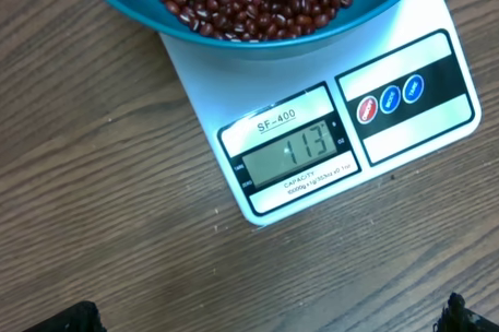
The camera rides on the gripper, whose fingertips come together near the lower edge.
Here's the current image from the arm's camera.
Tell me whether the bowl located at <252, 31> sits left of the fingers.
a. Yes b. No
a.

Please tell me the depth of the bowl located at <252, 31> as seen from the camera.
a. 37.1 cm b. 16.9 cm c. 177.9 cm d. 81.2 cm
b.

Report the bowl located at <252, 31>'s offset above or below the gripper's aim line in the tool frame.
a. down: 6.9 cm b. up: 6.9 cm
b.

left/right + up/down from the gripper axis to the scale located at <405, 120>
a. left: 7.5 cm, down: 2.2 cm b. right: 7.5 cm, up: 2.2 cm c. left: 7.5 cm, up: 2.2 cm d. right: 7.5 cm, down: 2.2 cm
b.

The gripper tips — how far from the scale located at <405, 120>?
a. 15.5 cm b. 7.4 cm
a.

